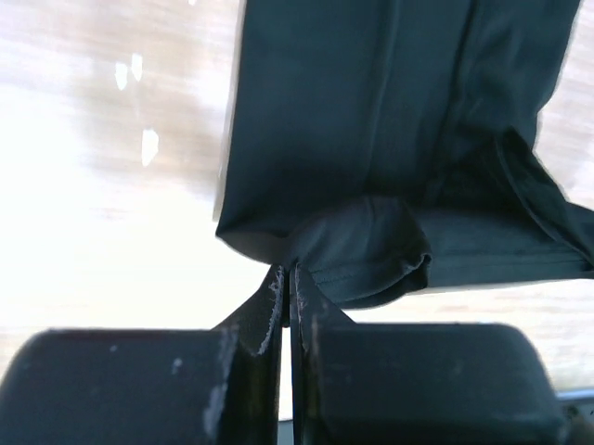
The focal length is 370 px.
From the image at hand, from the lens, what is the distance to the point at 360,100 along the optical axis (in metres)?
0.25

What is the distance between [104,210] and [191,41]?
4.54 inches

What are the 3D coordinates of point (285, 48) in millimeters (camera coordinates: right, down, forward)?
(-8, -109, 224)

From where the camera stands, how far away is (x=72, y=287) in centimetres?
23.4

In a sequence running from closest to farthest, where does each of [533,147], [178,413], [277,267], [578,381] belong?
[178,413] → [277,267] → [533,147] → [578,381]

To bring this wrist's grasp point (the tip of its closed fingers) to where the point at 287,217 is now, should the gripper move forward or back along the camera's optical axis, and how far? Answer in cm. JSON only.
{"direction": "forward", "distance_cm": 10.2}

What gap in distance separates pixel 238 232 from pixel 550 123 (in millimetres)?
277

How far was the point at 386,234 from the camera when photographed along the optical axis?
20.5 cm

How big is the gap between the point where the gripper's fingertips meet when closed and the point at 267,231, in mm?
86

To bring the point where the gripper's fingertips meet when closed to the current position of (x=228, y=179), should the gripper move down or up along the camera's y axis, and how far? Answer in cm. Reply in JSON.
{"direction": "up", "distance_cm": 4.8}

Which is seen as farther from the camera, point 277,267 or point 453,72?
point 453,72

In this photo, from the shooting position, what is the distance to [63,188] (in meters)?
0.21

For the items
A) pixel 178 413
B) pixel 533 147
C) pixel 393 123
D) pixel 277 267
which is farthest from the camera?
pixel 533 147

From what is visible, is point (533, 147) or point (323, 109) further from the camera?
point (533, 147)

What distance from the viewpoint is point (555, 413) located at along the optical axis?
0.098 feet

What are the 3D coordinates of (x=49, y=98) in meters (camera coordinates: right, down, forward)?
(-0.137, -0.070, 0.199)

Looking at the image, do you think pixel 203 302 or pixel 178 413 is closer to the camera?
pixel 178 413

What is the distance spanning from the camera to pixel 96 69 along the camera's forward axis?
0.659 ft

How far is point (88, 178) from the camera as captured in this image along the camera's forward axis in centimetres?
21.7

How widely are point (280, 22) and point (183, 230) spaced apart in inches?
5.69

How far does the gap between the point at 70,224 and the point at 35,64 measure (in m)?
0.09

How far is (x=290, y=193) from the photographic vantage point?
255 mm

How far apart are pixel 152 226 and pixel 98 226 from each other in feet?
0.10

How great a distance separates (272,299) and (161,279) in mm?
174

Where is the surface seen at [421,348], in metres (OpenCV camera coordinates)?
(0.011, 0.011, 0.033)

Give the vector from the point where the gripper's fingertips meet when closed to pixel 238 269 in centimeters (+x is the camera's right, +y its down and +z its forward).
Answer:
(-3.9, 1.4, 11.5)

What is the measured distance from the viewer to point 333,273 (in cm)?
18.8
